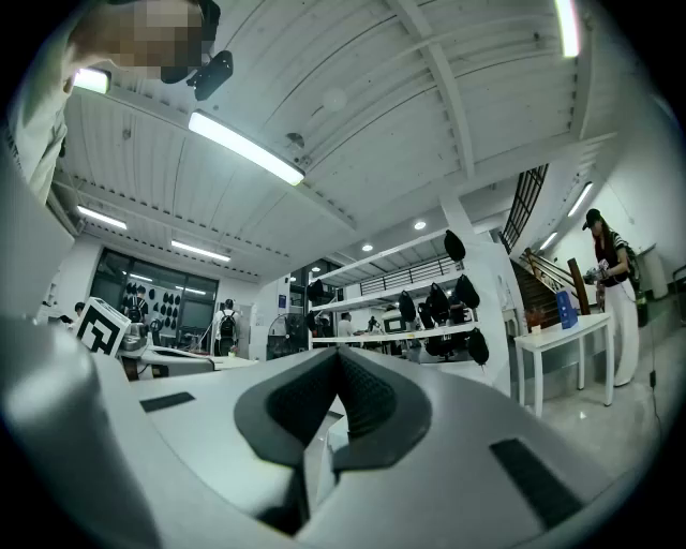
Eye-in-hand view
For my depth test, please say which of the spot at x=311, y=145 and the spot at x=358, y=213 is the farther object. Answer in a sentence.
The spot at x=358, y=213 is deeper.
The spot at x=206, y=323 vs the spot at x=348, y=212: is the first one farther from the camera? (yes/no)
Yes
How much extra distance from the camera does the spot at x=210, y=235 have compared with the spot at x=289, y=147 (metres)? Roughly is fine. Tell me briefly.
1.2 m farther.
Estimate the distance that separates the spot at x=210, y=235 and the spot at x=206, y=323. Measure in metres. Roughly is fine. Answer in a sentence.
The distance is about 2.7 m.
